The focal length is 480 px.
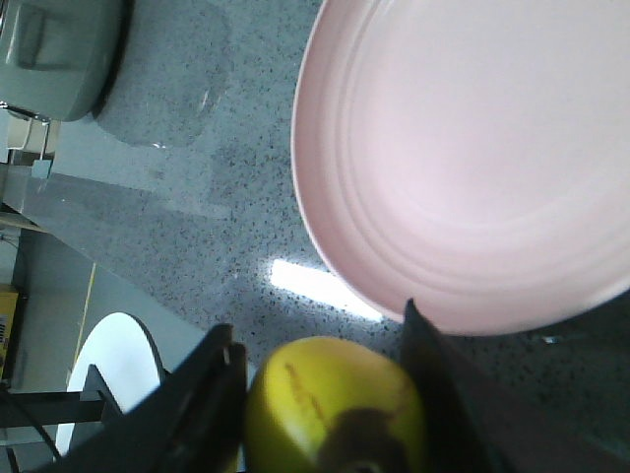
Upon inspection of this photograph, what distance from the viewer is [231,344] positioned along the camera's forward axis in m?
0.102

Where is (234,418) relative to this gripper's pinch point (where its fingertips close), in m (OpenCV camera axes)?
(-0.015, -0.002, -0.042)

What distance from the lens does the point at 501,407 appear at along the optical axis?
0.073 meters

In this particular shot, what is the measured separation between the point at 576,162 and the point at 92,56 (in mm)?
600

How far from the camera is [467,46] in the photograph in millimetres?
206

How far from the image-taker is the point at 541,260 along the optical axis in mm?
167

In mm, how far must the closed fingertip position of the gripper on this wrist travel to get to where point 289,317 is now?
162

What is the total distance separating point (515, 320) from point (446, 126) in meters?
0.090

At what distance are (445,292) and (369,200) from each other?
0.063 metres

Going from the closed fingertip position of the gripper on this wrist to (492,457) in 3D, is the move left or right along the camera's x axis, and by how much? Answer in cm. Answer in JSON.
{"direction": "right", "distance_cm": 2.0}

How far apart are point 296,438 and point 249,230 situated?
0.255 m

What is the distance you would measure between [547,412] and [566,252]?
0.053 metres

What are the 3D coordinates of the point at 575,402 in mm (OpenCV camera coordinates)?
(84, 56, 156)

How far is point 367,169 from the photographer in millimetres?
242

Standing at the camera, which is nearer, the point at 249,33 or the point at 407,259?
the point at 407,259

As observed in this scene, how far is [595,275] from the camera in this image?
146mm

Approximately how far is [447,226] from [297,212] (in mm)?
108

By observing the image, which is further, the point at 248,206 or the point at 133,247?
the point at 133,247

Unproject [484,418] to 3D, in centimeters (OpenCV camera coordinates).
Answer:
(2.5, 2.8, 7.0)

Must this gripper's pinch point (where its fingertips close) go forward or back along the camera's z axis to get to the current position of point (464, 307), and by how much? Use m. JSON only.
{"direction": "forward", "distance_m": 0.069}

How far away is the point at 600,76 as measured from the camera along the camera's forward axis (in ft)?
0.531

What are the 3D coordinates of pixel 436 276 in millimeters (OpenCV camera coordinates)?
(51, 21, 200)

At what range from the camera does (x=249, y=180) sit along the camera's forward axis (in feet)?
1.100

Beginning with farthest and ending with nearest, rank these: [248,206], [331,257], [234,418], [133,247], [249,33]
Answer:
[133,247]
[249,33]
[248,206]
[331,257]
[234,418]

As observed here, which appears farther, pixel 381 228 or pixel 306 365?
pixel 381 228

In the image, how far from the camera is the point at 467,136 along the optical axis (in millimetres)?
200

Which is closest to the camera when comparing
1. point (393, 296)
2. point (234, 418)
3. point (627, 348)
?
point (234, 418)
